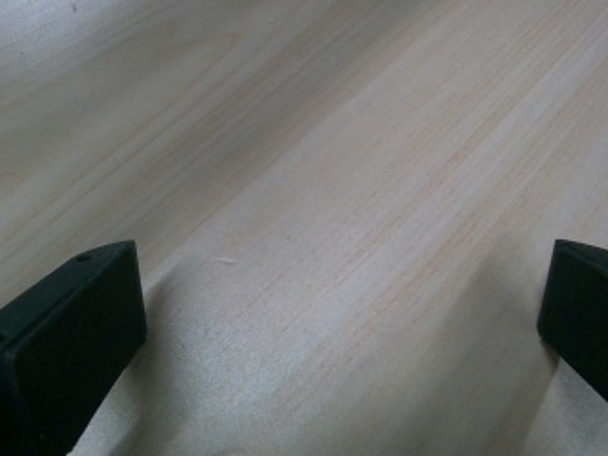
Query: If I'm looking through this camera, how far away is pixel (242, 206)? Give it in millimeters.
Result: 106 millimeters
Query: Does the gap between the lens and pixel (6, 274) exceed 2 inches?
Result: yes
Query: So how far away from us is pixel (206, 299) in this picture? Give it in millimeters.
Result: 95 millimeters
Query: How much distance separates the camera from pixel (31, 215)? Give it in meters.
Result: 0.105 meters
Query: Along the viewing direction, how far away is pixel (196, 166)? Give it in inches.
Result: 4.4 inches
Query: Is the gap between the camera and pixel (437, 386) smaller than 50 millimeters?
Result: no
